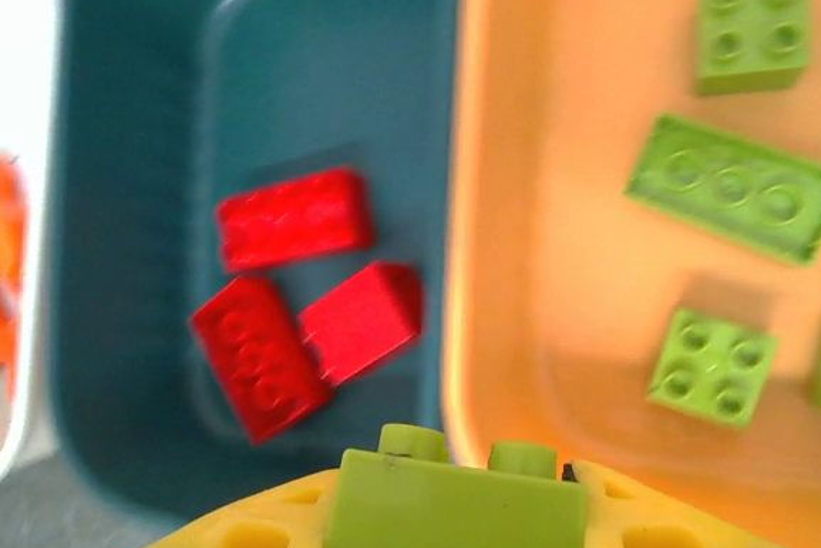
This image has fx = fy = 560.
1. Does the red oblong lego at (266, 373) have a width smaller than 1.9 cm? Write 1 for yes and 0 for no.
0
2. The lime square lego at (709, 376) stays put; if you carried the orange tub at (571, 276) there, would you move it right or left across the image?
Right
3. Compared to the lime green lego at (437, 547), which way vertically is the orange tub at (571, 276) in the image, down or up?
Up
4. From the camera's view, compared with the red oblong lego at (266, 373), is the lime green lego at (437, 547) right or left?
Right
